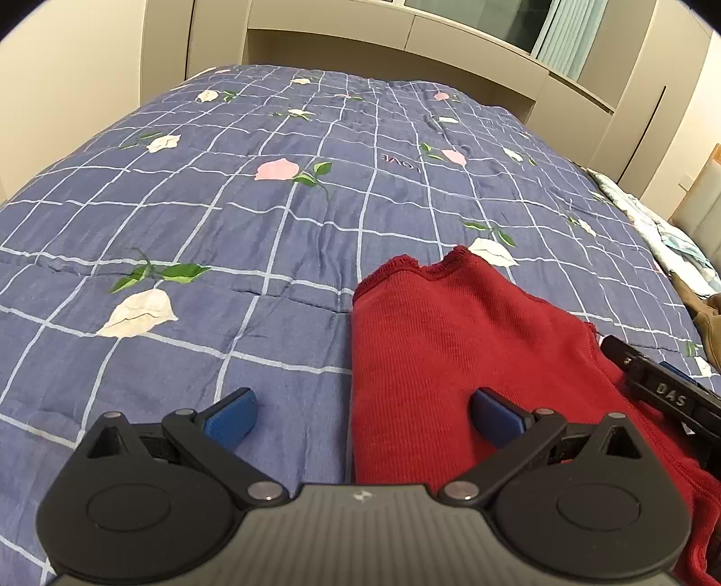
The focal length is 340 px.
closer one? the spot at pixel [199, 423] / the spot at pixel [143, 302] the spot at pixel [199, 423]
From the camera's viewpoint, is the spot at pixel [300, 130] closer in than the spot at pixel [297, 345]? nope
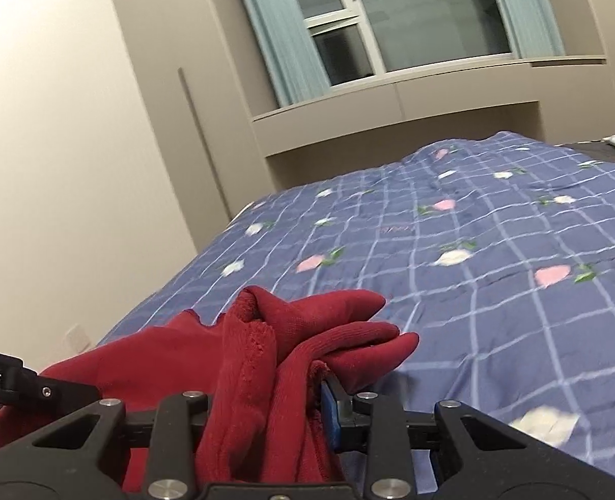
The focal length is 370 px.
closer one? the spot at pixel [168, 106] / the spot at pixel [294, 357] the spot at pixel [294, 357]
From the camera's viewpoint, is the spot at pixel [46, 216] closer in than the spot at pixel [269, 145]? yep
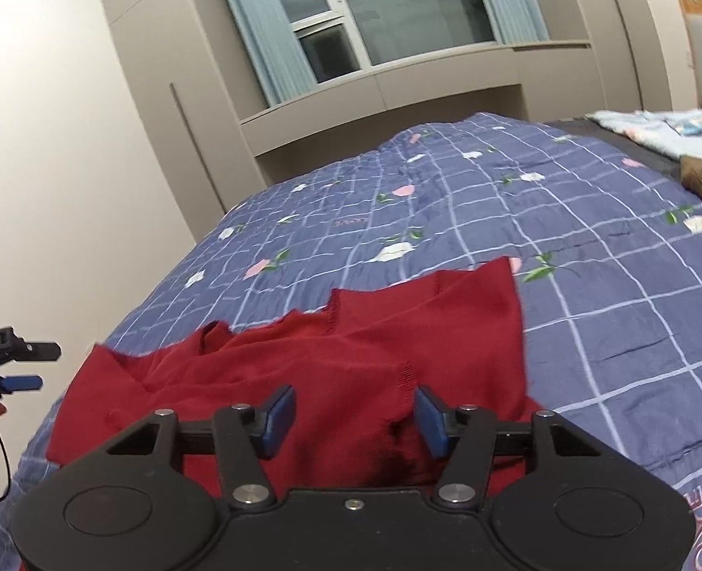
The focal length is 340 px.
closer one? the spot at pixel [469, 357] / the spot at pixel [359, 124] the spot at pixel [469, 357]
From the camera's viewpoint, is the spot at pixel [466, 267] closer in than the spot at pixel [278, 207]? yep
